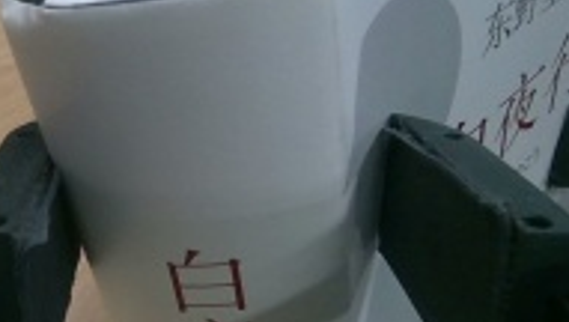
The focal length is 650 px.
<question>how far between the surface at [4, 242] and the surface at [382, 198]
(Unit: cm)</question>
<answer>Approx. 5.3 cm</answer>
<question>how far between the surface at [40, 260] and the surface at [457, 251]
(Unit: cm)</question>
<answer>Approx. 4.8 cm</answer>
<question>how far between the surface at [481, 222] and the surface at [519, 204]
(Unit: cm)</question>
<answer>Approx. 0.4 cm</answer>
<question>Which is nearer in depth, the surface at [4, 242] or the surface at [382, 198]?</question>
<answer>The surface at [4, 242]</answer>
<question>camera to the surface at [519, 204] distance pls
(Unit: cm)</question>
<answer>Approx. 7.6 cm</answer>
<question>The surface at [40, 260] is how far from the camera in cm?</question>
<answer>Approx. 7.0 cm</answer>
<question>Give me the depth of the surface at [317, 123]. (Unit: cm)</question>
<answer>Approx. 7.5 cm</answer>
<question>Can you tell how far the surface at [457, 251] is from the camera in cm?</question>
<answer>Approx. 8.1 cm</answer>
